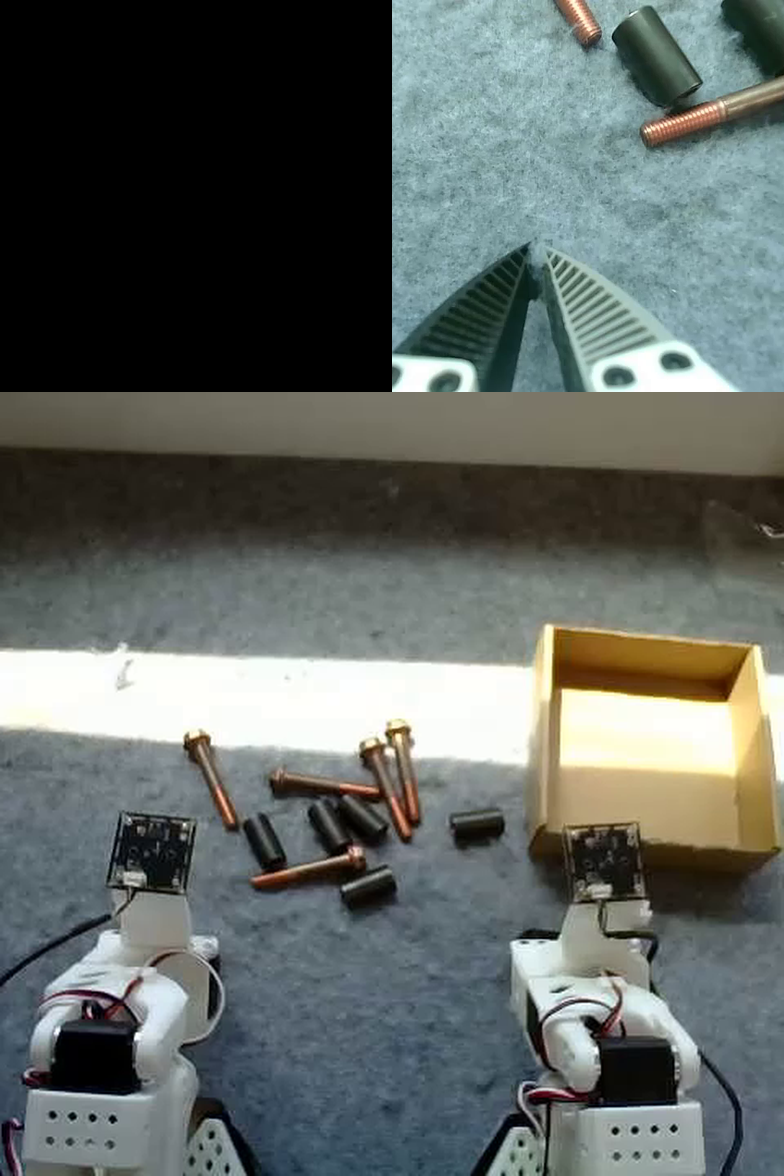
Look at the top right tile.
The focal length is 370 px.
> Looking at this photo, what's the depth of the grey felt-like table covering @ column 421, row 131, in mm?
143 millimetres
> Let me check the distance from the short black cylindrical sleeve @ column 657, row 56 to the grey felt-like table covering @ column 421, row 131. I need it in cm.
9.1 centimetres
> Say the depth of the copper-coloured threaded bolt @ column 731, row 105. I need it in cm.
13.0 centimetres
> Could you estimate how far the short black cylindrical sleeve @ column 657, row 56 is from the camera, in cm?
12.7 centimetres
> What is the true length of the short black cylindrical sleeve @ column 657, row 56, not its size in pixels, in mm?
35 millimetres
